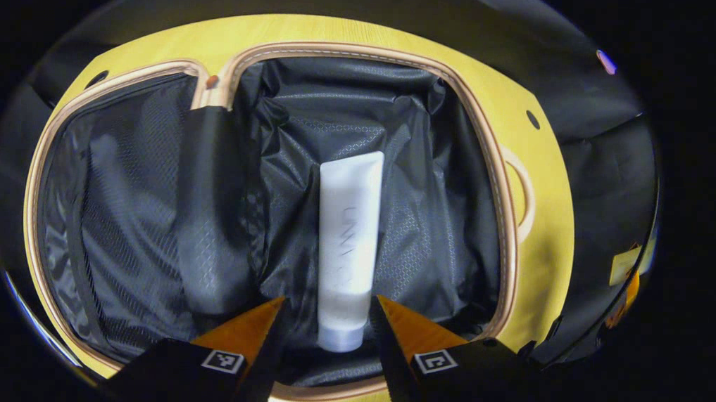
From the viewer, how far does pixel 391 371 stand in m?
0.067

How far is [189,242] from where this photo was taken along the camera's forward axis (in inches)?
3.46

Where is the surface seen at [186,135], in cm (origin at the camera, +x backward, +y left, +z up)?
(-9.5, 9.7, 4.4)

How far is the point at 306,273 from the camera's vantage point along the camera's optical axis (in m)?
0.155

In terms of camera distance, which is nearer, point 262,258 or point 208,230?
point 208,230

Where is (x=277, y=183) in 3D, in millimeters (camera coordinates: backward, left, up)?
(-159, 60, 15)

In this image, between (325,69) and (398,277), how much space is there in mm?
215

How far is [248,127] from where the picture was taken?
0.475ft

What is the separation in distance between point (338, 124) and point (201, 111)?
4.66 inches

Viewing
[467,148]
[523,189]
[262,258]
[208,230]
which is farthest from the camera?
[523,189]

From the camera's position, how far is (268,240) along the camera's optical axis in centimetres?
14.5

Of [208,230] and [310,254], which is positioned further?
[310,254]

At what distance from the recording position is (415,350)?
73 mm

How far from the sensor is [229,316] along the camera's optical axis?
0.093 metres

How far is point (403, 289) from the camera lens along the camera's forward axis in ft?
0.584

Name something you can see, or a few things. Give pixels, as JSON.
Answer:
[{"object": "open yellow suitcase", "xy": [541, 233]}, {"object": "soft white tube", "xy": [347, 247]}]

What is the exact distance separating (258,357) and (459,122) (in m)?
0.244

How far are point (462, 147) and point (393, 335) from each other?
0.181 meters
